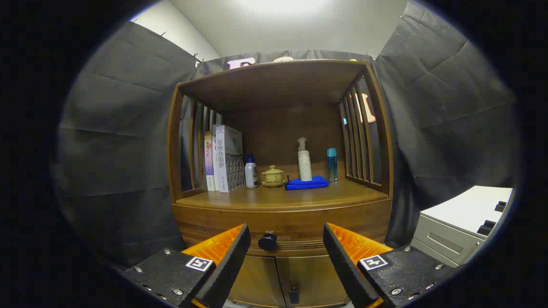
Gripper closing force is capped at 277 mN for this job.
camera to the lidded pot located at (273, 175) distance pls
Don't use digits.
twenty-one inches
Taking 50 inches as the threshold, is the blue bottle located at (332, 164) beyond it from the camera?
no
How far off is the point at (207, 123) from whoever took this picture? Don't use digits.
twenty-two inches
Is the countertop stand books located at (223, 159) less than 8 inches out from the lens?
no
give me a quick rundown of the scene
A brown wooden cabinet with slatted sides stands in front of dark sheeting, holding box- or book-like items, a few bottles, a small lidded pot and something bright blue. Two gripper fingers with orange parts and black-and-white markers reach in from the bottom. There's a white drawer-like unit off to the right.
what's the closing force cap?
277 mN
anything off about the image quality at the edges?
fisheye view, black blurry vignette
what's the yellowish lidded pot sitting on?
It's on the shelf of the wooden cabinet.
